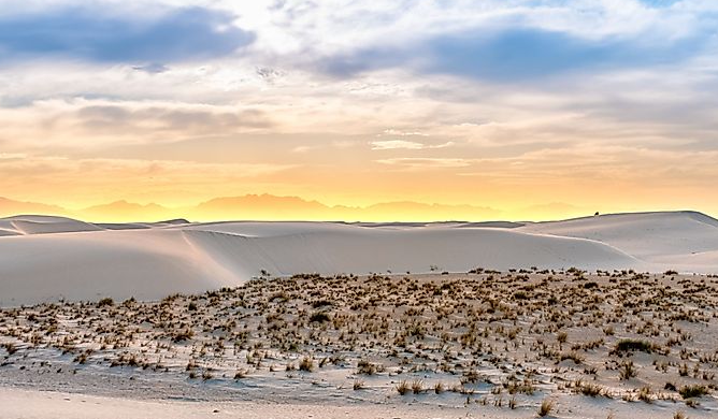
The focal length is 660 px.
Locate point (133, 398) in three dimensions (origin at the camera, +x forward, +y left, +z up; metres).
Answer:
(10.58, 3.63, -3.04)

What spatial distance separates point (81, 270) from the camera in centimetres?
2876

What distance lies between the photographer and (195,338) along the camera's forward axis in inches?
652

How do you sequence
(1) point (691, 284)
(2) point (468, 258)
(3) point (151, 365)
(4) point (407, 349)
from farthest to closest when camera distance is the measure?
(2) point (468, 258) > (1) point (691, 284) > (4) point (407, 349) > (3) point (151, 365)

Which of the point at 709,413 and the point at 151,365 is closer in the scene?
the point at 709,413

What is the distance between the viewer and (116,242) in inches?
1397

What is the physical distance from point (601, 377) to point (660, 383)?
109 centimetres

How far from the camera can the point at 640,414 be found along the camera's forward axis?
1009 centimetres

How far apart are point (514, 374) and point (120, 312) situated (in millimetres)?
14055

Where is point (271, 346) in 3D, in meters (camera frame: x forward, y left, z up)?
(15.48, 2.07, -3.24)

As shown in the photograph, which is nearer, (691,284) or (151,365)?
(151,365)

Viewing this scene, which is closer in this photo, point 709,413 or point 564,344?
point 709,413

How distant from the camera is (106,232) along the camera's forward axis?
41.2m

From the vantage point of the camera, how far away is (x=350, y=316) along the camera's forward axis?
66.0ft

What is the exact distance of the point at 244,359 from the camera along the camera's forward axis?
45.1 feet

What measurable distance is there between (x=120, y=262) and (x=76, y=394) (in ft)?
69.2

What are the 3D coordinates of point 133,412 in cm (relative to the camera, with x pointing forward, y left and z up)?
(917, 314, -283)

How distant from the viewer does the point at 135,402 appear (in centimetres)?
1007

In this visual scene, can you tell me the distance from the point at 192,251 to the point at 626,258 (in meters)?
30.7

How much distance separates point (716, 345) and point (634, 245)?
164 ft

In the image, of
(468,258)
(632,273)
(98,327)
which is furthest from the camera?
(468,258)

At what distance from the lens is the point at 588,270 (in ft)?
133

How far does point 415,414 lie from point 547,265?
36.6 meters
